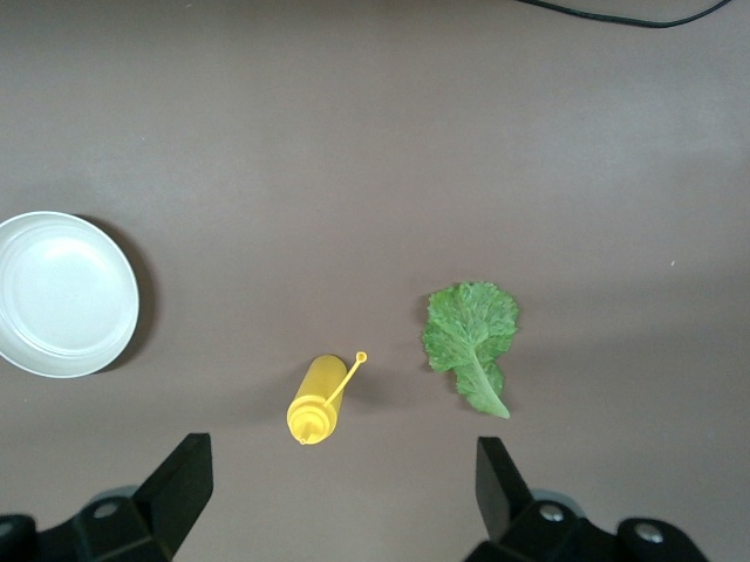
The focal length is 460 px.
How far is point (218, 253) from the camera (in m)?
0.546
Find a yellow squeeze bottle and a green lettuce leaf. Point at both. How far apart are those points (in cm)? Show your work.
Yellow squeeze bottle: at (313, 409), depth ~ 42.0 cm
Green lettuce leaf: at (470, 330), depth ~ 54.0 cm
Gap across the image ~ 18.0 cm
Depth gap = 54.0 - 42.0 = 12.0 cm
Total distance = sqrt(gap across the image**2 + depth gap**2) = sqrt(18.0**2 + 12.0**2) = 21.6 cm
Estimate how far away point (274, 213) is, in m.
0.540
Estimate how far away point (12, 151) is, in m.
0.529
